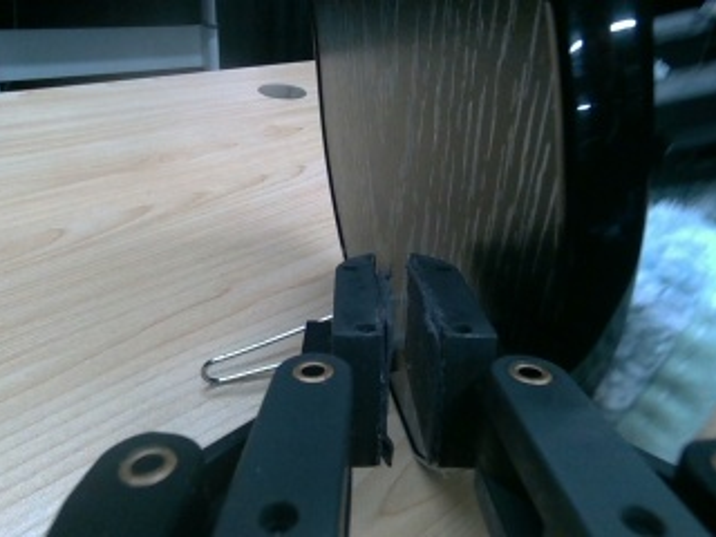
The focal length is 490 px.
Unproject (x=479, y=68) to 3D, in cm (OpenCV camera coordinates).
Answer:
(2.1, -3.4, 8.3)

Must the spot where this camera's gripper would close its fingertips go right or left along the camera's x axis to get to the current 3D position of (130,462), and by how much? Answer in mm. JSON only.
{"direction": "left", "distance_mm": 34}

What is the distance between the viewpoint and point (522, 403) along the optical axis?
0.07 m

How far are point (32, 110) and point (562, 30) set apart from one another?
0.44m

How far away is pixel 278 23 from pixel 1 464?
209.9cm

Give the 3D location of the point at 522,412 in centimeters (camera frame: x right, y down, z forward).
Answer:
(2.1, 1.9, 6.3)

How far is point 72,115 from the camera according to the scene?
0.39 m

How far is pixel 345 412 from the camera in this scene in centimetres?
6.3

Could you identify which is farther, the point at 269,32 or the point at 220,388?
the point at 269,32

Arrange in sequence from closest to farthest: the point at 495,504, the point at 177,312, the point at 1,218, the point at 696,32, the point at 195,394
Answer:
the point at 495,504, the point at 696,32, the point at 195,394, the point at 177,312, the point at 1,218

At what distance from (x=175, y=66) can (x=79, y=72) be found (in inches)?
12.67

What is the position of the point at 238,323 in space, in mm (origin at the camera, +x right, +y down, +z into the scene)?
(-55, 25, 223)

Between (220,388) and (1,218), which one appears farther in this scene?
(1,218)

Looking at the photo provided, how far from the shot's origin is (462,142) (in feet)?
0.31

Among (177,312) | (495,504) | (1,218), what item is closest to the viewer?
(495,504)

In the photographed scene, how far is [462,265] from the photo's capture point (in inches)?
4.18

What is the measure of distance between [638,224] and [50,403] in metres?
0.20

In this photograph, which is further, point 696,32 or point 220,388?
point 220,388

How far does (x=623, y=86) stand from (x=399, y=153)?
7.9 cm

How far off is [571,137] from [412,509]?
0.14 meters

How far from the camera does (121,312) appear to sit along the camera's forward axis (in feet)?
0.71

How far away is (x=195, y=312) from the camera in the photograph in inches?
8.83

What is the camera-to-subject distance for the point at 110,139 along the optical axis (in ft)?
1.17

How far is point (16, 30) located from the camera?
143.2 cm

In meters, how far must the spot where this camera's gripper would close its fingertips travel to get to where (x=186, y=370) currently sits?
0.12

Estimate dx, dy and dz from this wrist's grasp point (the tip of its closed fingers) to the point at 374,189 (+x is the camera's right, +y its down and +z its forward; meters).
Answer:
(-0.001, -0.036, 0.058)

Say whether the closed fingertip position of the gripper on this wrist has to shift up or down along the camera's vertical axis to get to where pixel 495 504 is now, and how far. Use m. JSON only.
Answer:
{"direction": "down", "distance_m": 0.026}
